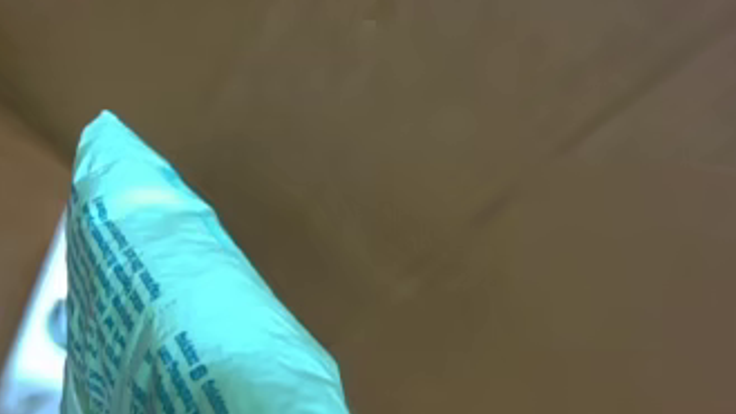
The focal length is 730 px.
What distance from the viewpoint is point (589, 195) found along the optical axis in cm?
32.7

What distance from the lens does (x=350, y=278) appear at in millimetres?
414

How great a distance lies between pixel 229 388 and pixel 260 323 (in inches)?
0.55

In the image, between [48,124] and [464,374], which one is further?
[48,124]

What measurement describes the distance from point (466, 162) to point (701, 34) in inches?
4.00

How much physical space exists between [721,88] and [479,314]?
0.154 m

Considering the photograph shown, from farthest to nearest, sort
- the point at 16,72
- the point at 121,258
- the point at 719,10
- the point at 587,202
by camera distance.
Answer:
the point at 16,72 → the point at 587,202 → the point at 719,10 → the point at 121,258

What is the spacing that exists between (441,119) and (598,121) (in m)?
0.064

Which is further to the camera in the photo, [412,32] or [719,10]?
[412,32]

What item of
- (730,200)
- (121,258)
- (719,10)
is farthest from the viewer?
(730,200)

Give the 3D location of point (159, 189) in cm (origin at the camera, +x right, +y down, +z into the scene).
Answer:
(-3.6, -0.3, 12.1)

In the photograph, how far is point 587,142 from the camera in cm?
31.5

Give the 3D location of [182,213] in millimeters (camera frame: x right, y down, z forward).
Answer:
(-31, 1, 117)

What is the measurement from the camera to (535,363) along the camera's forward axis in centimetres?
38.8

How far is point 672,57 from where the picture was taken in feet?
0.936

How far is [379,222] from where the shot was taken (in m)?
0.384

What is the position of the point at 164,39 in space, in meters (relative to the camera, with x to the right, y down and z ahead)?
(-0.108, -0.089, 0.382)

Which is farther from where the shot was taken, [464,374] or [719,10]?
[464,374]

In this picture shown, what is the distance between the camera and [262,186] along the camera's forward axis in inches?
16.00

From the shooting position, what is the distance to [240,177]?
41.1 centimetres

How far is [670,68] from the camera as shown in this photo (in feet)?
0.945

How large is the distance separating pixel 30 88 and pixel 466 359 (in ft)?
1.058

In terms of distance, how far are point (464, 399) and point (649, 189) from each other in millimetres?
170
